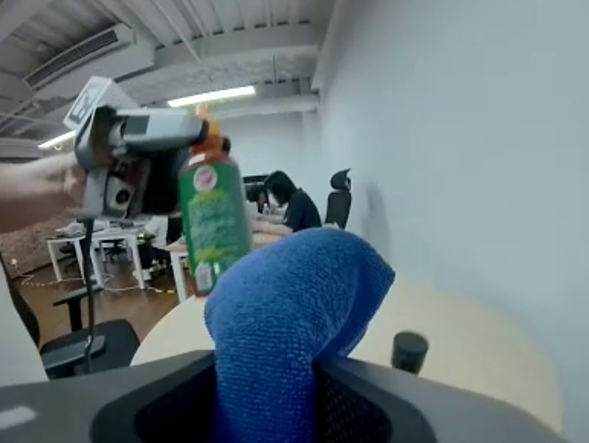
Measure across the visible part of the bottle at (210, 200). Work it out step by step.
Actual size ≈ 4.9 cm
Endpoints: (182, 205), (243, 196)
Size in pixels = √((243 - 182)² + (205 - 196)²) = 62 px
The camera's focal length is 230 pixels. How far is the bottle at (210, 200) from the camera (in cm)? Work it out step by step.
Depth = focal length · actual size / size in pixels = 230 · 4.9 / 62 = 18.2 cm
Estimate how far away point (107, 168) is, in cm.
19.5
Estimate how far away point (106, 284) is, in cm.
330.3
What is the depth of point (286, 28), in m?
2.081
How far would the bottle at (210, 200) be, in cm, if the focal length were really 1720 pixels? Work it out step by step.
Depth = focal length · actual size / size in pixels = 1720 · 4.9 / 62 = 135.9 cm
